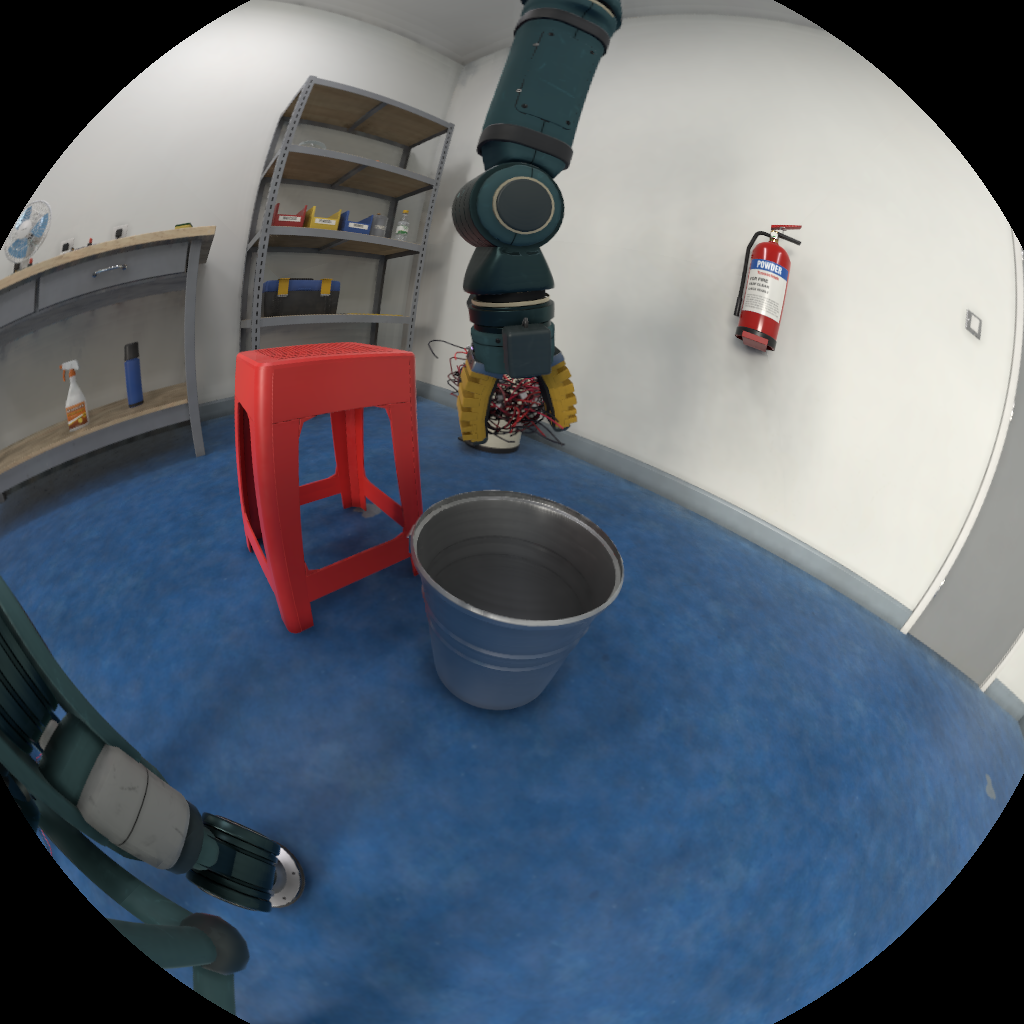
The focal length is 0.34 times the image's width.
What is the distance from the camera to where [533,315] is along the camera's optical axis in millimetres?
226

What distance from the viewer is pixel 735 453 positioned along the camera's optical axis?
3.686 ft

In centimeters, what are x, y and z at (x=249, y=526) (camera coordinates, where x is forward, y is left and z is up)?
(57.1, 54.0, -3.0)

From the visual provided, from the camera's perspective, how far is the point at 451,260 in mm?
1665

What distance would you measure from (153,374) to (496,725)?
2119 millimetres

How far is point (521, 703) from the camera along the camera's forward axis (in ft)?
1.588

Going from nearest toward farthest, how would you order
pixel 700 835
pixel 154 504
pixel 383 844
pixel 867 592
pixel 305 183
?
pixel 383 844
pixel 700 835
pixel 154 504
pixel 867 592
pixel 305 183

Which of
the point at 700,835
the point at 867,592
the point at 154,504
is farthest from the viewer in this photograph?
the point at 867,592

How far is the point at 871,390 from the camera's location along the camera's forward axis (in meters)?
0.687

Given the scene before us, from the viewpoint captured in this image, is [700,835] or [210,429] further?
[210,429]

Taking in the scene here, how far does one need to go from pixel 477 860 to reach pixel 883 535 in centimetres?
157.3

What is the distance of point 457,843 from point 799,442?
145.7cm

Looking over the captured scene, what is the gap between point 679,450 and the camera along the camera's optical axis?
4.168 feet

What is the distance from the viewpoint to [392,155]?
1252 mm

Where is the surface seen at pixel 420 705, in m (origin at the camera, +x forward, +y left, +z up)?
(0.464, 0.141, -0.298)

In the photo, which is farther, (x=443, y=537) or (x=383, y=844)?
(x=443, y=537)

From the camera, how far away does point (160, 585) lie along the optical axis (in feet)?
1.561

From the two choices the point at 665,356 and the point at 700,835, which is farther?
the point at 665,356

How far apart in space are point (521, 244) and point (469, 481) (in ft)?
3.244

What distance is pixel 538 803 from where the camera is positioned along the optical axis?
35.4 cm

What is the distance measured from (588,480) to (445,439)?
2.109 feet

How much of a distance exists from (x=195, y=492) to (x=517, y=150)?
123.0 centimetres

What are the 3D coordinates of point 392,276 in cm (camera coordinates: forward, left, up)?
(181.8, 78.5, 154.6)
